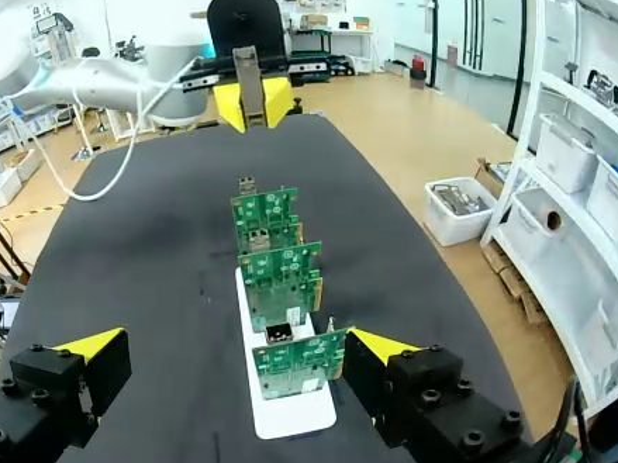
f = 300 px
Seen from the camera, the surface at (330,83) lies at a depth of 3.58 m.
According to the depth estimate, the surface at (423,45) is 3.65 m from the camera.
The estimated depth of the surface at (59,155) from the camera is 2.37 m.
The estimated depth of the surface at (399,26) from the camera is 3.86 m.
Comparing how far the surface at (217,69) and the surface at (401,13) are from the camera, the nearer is the surface at (217,69).
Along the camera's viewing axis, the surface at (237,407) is 0.26 m out.
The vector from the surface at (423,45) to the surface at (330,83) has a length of 1.74 m.
